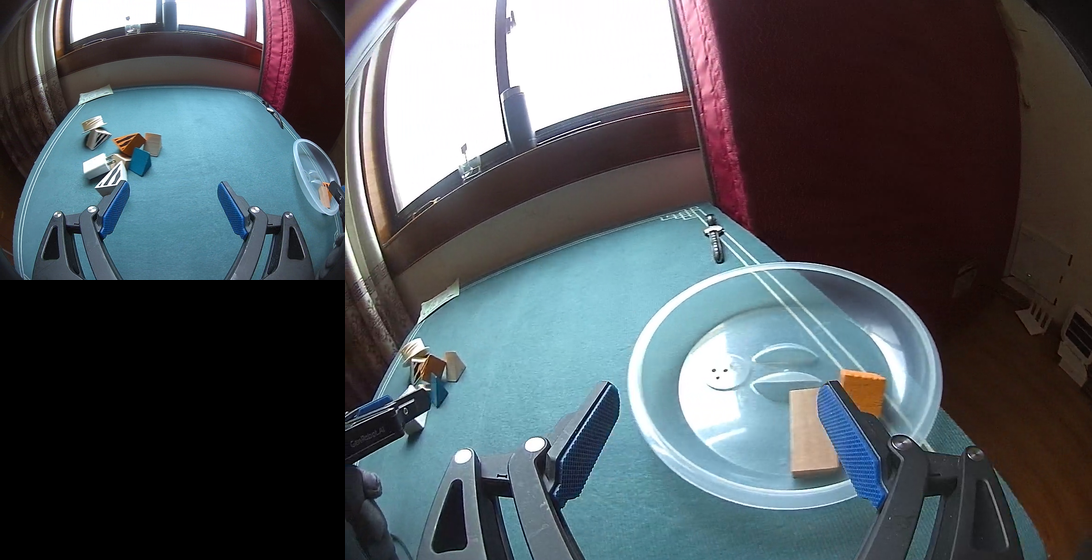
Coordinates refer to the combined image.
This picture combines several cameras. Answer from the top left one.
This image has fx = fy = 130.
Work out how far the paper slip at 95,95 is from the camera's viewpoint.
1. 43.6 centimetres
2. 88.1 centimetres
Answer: 1
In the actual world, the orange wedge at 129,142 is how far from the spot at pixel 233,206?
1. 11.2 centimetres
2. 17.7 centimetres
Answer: 2
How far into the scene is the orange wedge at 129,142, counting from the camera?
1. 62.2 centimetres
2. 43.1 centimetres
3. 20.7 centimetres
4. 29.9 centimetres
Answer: 3
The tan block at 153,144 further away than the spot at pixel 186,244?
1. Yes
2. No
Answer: 1
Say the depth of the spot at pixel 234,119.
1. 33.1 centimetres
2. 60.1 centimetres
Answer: 1
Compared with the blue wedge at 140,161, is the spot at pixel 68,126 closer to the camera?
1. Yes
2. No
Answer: 2
